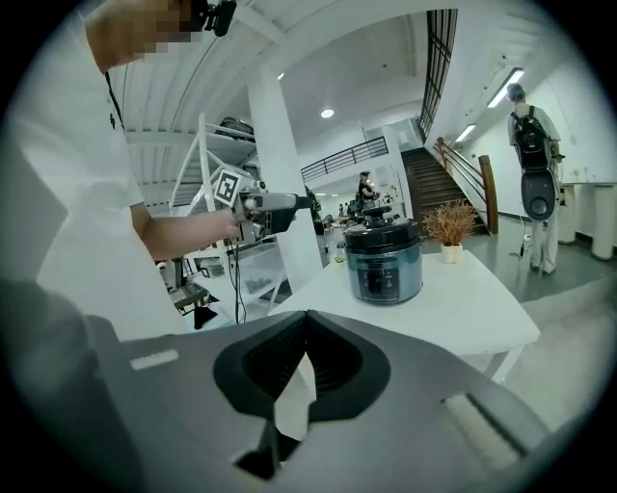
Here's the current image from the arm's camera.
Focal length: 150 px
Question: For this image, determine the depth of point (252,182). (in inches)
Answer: Close to 11.7 in.

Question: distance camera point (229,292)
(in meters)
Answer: I'd say 1.199 m.

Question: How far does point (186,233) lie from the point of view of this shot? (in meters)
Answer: 0.259 m, roughly.

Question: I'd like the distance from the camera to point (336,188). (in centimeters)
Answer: Around 662.9 cm.

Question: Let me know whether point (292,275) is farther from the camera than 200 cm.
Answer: no

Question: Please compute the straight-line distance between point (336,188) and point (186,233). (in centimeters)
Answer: Close to 701.8 cm.

